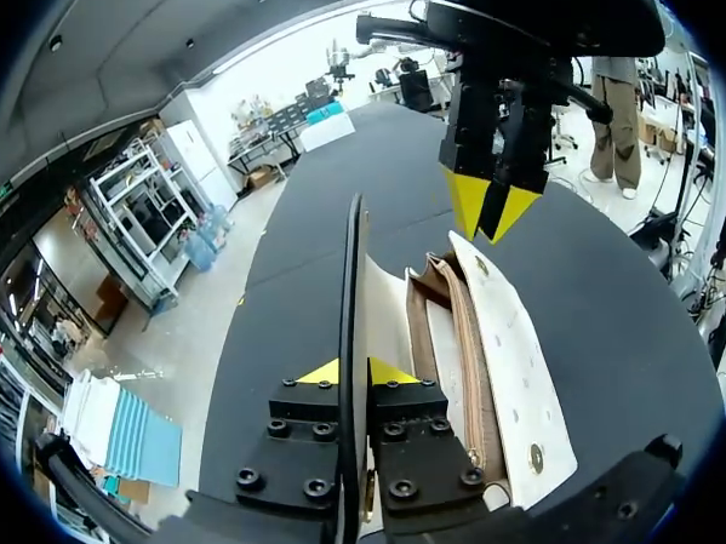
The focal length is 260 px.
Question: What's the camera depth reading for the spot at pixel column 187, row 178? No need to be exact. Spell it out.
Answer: three hundred thirty-four centimetres

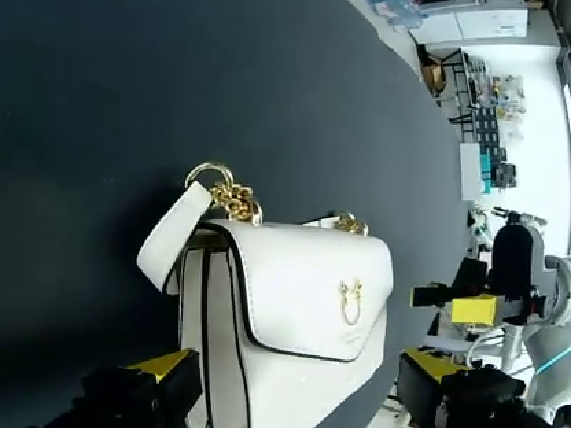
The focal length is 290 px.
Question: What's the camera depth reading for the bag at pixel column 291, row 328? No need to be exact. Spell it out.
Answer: fifteen centimetres

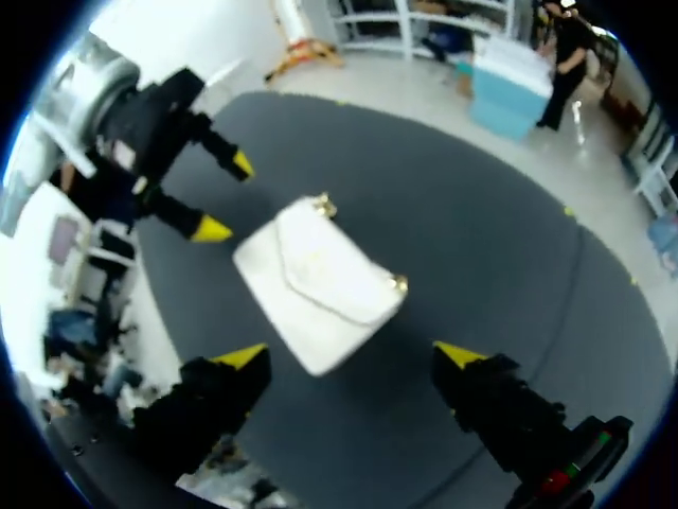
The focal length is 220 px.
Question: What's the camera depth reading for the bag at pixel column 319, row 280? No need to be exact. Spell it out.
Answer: twenty-six centimetres

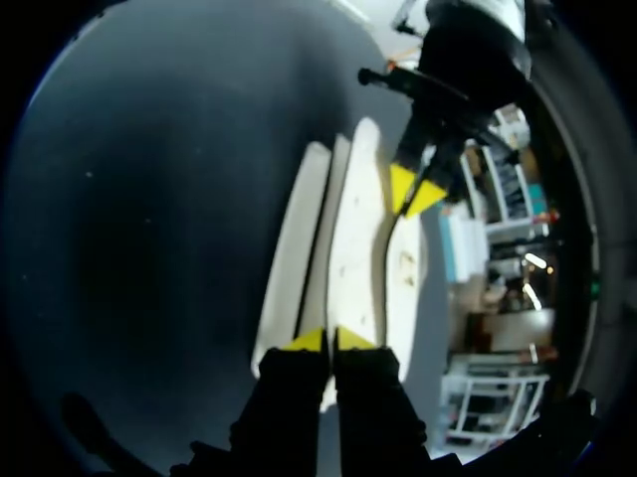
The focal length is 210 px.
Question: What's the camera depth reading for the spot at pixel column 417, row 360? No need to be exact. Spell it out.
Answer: twenty-nine centimetres

